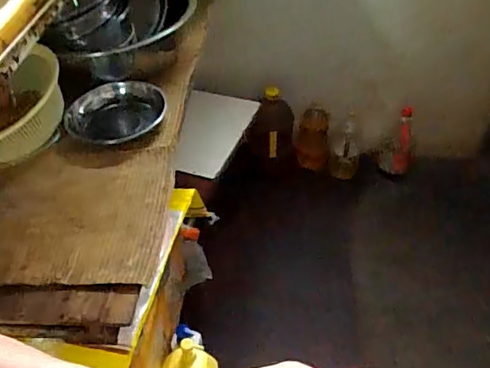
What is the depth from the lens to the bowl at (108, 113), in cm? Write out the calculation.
Edges: (65, 129), (165, 96)
True size parallel to the image plane ≈ 19.6 cm
Size in pixels = √((165 − 65)² + (129 − 96)²) = 105 px
Focal length ≈ 480 px
Distance = focal length × true size ÷ size in pixels = 480 × 19.6 ÷ 105 = 89.6 cm
